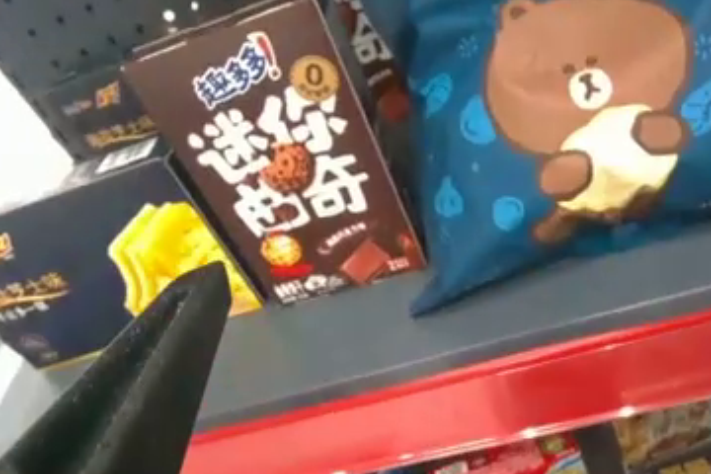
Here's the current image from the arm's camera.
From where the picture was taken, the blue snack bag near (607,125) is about two hundred sixty-one millimetres away.
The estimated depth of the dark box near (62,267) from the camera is three hundred forty-five millimetres.
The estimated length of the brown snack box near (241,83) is one hundred forty millimetres.
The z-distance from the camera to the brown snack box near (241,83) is two hundred seventy-three millimetres.
